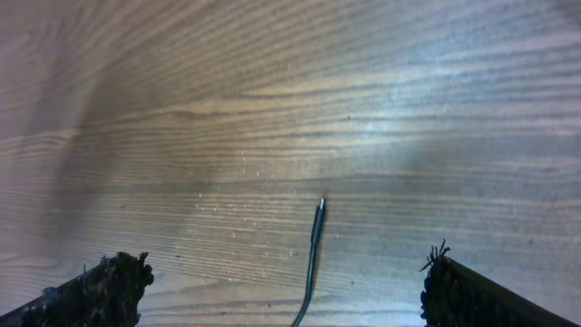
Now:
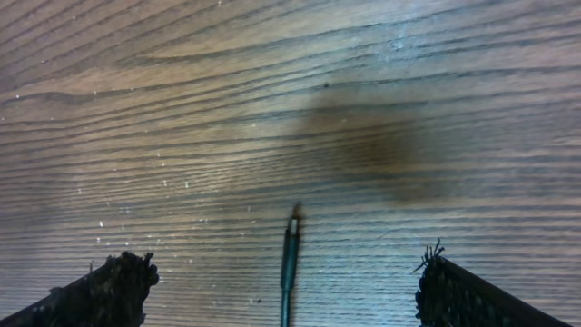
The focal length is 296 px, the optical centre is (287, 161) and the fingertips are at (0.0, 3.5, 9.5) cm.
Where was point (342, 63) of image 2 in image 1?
[359, 105]
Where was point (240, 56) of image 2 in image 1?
[298, 97]
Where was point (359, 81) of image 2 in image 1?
[369, 117]
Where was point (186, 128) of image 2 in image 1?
[261, 138]
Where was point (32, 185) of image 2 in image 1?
[160, 167]
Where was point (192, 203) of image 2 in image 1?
[260, 185]
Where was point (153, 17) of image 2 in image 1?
[249, 71]
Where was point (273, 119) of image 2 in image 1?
[314, 136]
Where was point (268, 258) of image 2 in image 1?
[304, 225]
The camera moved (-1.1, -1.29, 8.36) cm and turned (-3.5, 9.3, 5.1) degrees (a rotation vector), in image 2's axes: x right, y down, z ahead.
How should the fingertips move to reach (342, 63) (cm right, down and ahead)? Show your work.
Match in image 1: (359, 105)
Lens distortion: small
With the camera's turn undone = (359, 105) rotated by (3.5, -9.3, -5.1) degrees = (304, 84)
Shift in x = 304 - 342 = -38 px
Pixels from centre = 304 - 287 = 17 px
Depth = (focal length * move right - pixels from centre * move ahead) / shift = (296 * (-1.1) - 17 * 8.36) / (-38) = (-325.6 - 142.12) / (-38) = -467.72 / (-38) = 12.3 cm
Right of the camera = (x - centre x) * depth / focal length = (342 - 287) * 12.3 / 296 = 2.3 cm
Down from the camera = (y - centre y) * depth / focal length = (63 - 161) * 12.3 / 296 = -4.1 cm
From the fingertips = (right, down, depth) - fingertips = (2.3, -4.1, 12.3) - (0.0, 3.5, 9.5) = (2.3, -7.6, 2.8) cm
Between the fingers? no
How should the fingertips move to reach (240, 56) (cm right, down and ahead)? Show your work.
Match in image 1: (298, 97)
Lens distortion: small
With the camera's turn undone = (298, 97) rotated by (3.5, -9.3, -5.1) degrees = (243, 79)
Shift in y = 79 - 56 = 23 px
Pixels from centre = 79 - 161 = -82 px
Depth = (focal length * move down - pixels from centre * move ahead) / shift = (296 * (-1.29) - (-82) * 8.36) / 23 = (-381.84 - (-685.52)) / 23 = 303.68 / 23 = 13.2 cm
Right of the camera = (x - centre x) * depth / focal length = (240 - 287) * 13.2 / 296 = -2.1 cm
Down from the camera = (y - centre y) * depth / focal length = (56 - 161) * 13.2 / 296 = -4.7 cm
From the fingertips = (right, down, depth) - fingertips = (-2.1, -4.7, 13.2) - (0.0, 3.5, 9.5) = (-2.1, -8.2, 3.7) cm
Between the fingers? no
